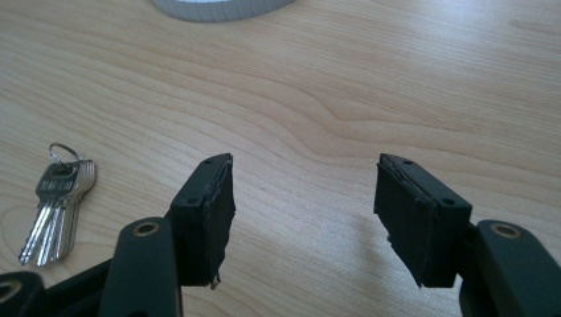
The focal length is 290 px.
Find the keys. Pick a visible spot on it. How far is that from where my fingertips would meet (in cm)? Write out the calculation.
Where the fingertips would meet: pixel (302, 175), depth ≈ 11.2 cm
Keys: pixel (58, 198), depth ≈ 14.2 cm
Forward = object depth - fingertip depth = 14.2 - 11.2 = 3.0 cm
Right of the fingertips ≈ -11.9 cm
Down from the fingertips ≈ 1.4 cm
Total distance = sqrt(forward^2 + right^2 + down^2) = sqrt(3.0^2 + (-11.9)^2 + 1.4^2) = 12.4 cm
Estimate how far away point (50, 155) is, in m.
0.171
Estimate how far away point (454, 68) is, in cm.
16.4
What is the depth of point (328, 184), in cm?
14.0
